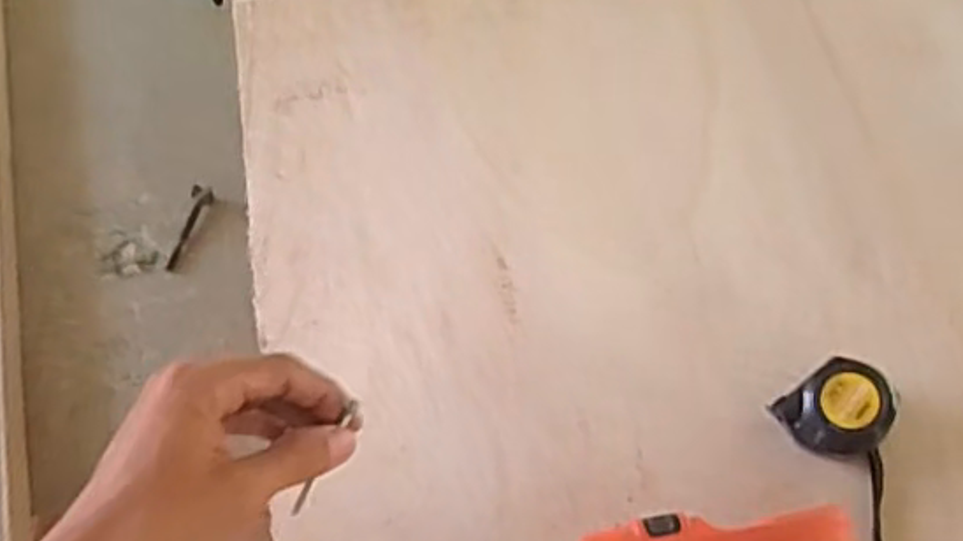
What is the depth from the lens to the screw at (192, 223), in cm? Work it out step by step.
Opposite edges: (207, 186), (175, 272)
Real size across the view ≈ 7.2 cm
Size in the image = √((207 − 175)² + (272 − 186)²) = 92 px
Focal length ≈ 990 px
Distance from the camera = focal length × real size / size in the image = 990 × 7.2 / 92 = 77.5 cm
